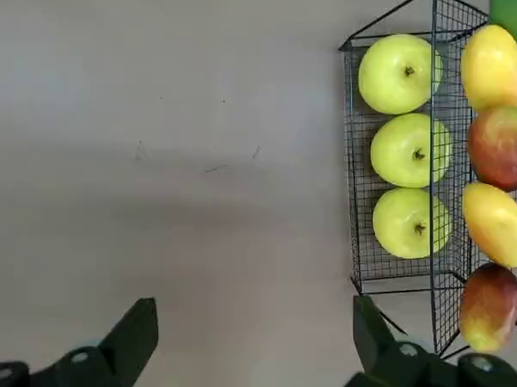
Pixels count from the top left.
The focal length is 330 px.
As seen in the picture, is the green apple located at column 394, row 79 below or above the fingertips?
above
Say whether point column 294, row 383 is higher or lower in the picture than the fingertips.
lower
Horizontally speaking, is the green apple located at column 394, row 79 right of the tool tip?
yes
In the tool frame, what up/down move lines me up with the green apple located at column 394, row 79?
up: 15.7cm
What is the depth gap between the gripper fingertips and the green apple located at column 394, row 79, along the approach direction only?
30.8cm
